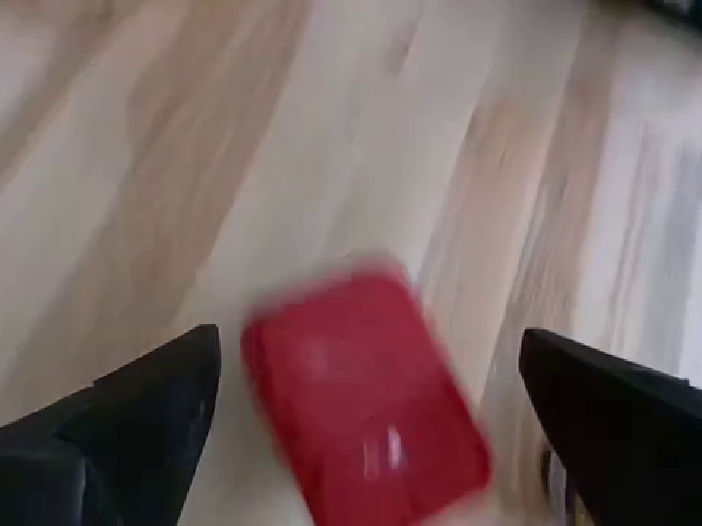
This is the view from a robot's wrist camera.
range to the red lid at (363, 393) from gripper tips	15 mm
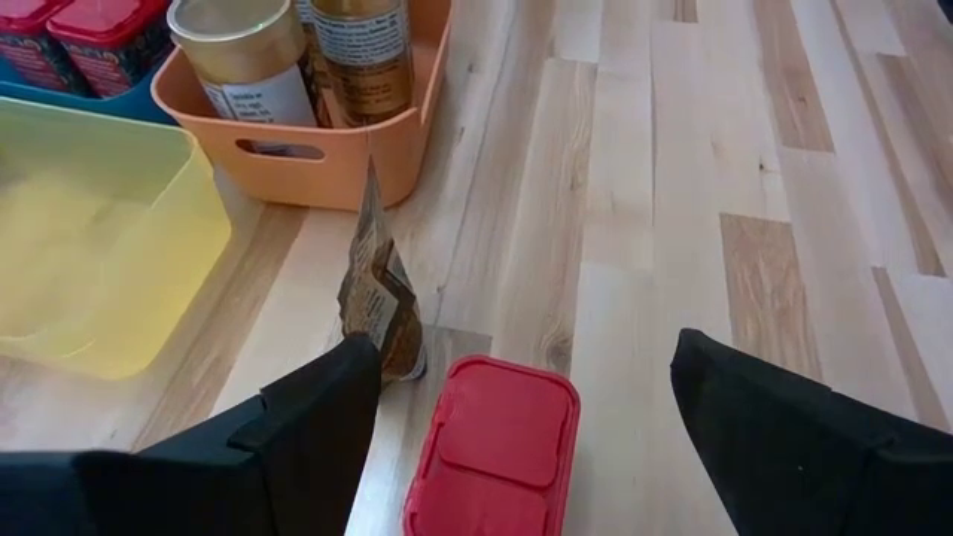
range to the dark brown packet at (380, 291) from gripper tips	115 mm
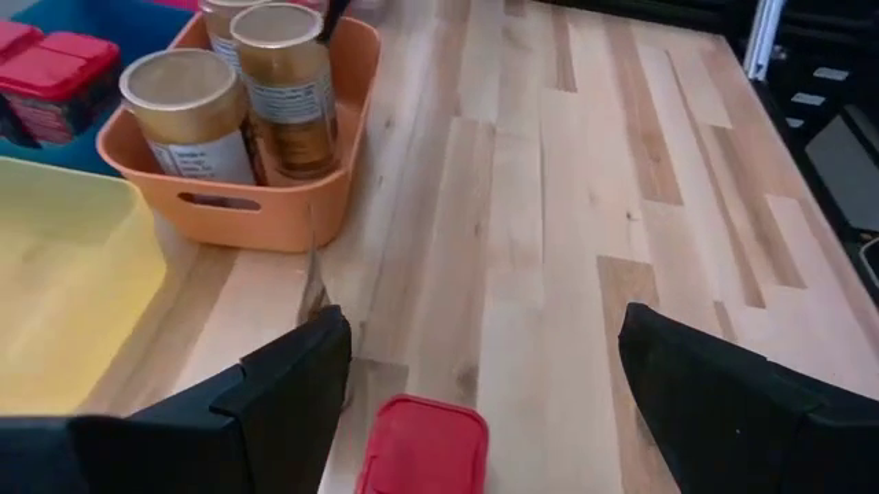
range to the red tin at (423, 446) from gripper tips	91 mm
